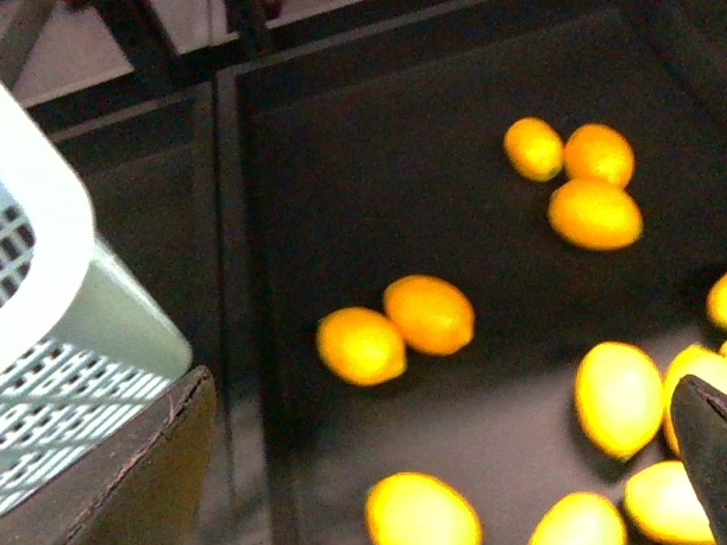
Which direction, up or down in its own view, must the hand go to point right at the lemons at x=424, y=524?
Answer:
down
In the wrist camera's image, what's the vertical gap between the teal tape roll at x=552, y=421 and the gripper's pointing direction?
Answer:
I can't spot any teal tape roll.
